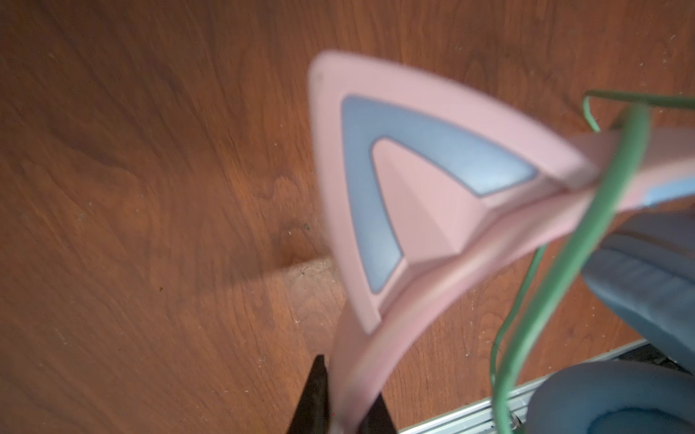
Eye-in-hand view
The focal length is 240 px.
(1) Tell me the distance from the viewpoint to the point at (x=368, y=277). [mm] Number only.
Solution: 62
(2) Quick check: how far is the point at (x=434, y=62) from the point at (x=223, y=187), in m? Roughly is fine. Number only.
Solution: 0.15
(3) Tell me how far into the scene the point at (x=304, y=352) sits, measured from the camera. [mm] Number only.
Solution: 210
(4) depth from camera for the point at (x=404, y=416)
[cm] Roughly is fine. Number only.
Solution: 28
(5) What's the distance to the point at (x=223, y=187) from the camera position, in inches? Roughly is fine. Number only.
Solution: 6
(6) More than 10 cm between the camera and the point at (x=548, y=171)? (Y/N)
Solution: N.
